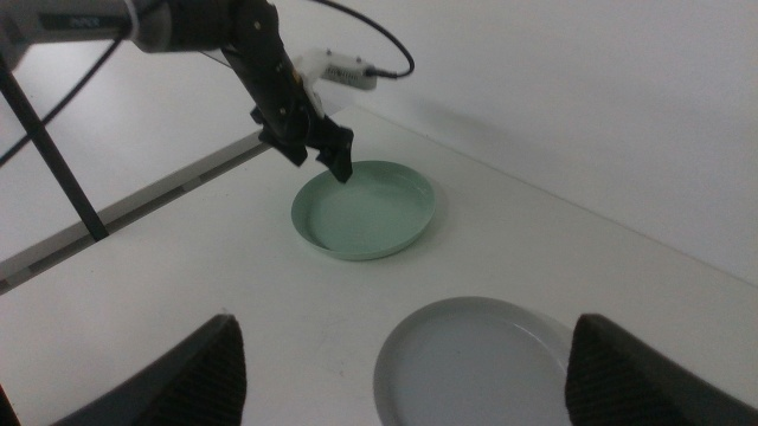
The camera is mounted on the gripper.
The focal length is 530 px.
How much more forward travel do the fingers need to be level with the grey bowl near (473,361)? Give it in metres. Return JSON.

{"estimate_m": 0.332}

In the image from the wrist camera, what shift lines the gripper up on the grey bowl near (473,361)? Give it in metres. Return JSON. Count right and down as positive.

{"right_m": 0.082, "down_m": 0.241}

